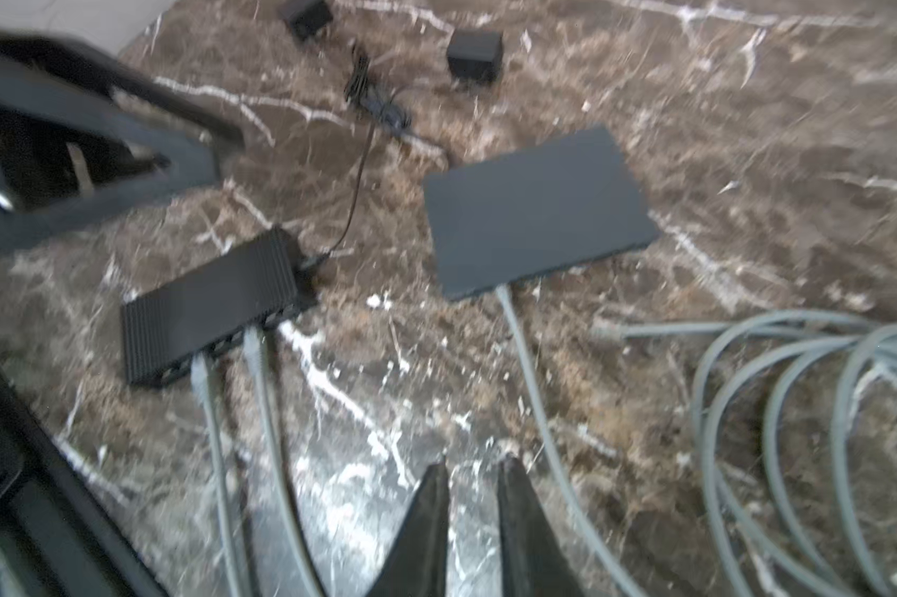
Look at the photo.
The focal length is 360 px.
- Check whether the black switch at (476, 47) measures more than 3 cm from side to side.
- yep
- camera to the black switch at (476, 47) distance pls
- Around 13.4 in.
